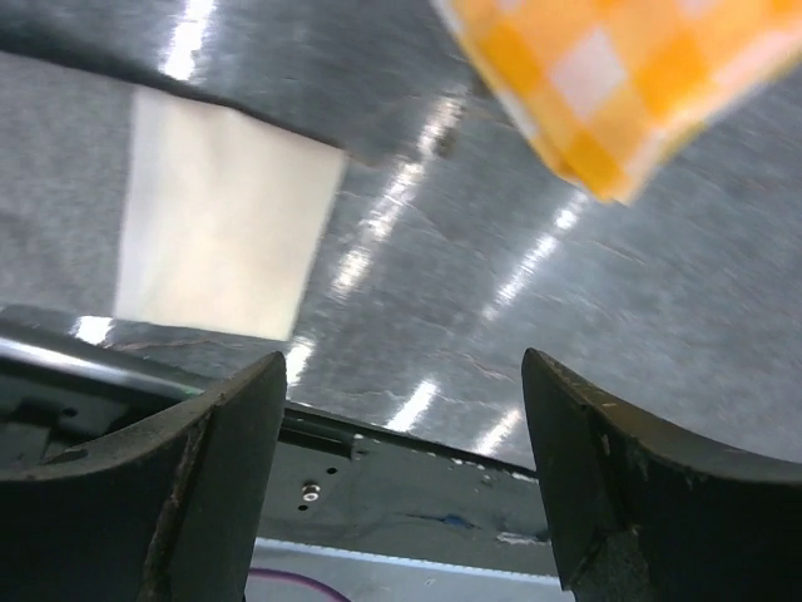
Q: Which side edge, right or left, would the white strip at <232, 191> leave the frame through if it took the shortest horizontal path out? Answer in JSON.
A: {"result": "left"}
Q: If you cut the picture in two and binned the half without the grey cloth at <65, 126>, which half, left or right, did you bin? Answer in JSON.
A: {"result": "right"}
